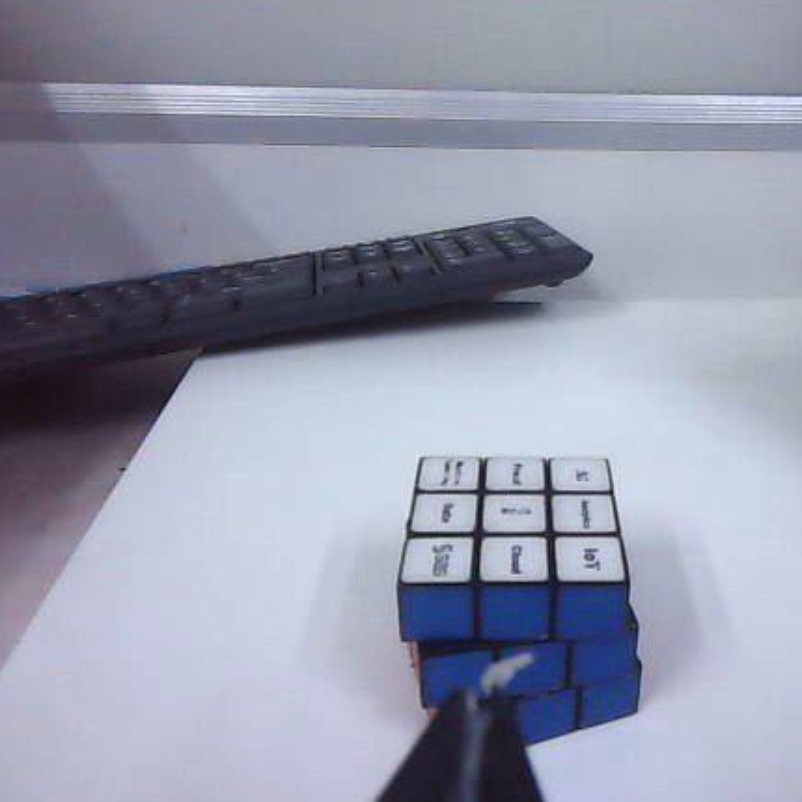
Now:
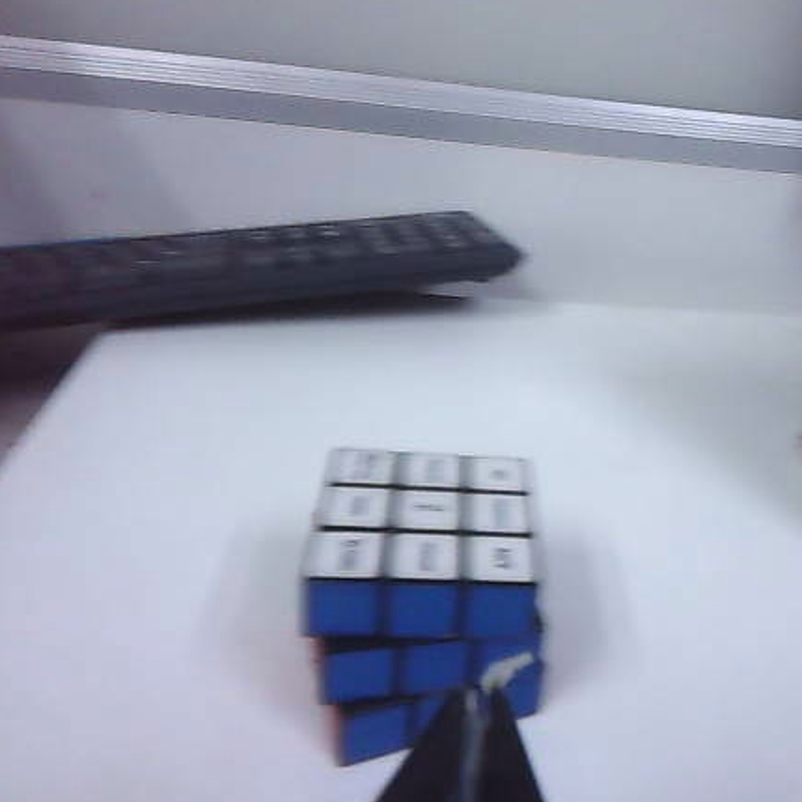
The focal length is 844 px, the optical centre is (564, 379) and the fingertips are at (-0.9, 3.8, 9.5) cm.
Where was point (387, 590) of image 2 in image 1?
[479, 594]
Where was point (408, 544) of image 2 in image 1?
[499, 548]
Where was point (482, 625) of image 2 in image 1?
[574, 626]
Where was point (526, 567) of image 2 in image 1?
[616, 567]
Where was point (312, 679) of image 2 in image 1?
[413, 683]
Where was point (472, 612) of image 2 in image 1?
[565, 613]
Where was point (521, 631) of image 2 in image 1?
[614, 630]
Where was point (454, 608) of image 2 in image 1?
[546, 610]
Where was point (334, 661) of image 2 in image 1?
[430, 664]
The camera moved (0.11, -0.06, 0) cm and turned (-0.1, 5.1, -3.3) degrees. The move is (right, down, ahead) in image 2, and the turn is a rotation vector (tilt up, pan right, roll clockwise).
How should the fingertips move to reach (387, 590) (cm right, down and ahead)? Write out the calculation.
In image 1: (479, 594)
Lens distortion: small
Without the rotation = (479, 594) rotated by (0.1, -5.1, 3.3) degrees = (390, 588)
Parallax in x = 390 − 387 = 3 px, too small to triangulate
Depth ≈ 20.5 cm
Right of the camera = (x − centre x) × depth ÷ focal length = (387 − 564) × 20.5 ÷ 844 = -4.3 cm
Down from the camera = (y − centre y) × depth ÷ focal length = (590 − 379) × 20.5 ÷ 844 = 5.1 cm
From the fingertips = (right, down, depth) − fingertips = (-4.3, 5.1, 20.5) − (-0.9, 3.8, 9.5) = (-3.4, 1.3, 11.0) cm
Is that point where the fingertips would close? no
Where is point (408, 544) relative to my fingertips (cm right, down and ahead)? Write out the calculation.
In image 1: (499, 548)
Lens distortion: small
Without the rotation = (499, 548) rotated by (0.1, -5.1, 3.3) degrees = (413, 542)
Parallax in x = 413 − 408 = 5 px, too small to triangulate
Depth ≈ 21.6 cm
Right of the camera = (x − centre x) × depth ÷ focal length = (408 − 564) × 21.6 ÷ 844 = -4.0 cm
Down from the camera = (y − centre y) × depth ÷ focal length = (544 − 379) × 21.6 ÷ 844 = 4.2 cm
From the fingertips = (right, down, depth) − fingertips = (-4.0, 4.2, 21.6) − (-0.9, 3.8, 9.5) = (-3.1, 0.4, 12.1) cm
Is that point where the fingertips would close? no
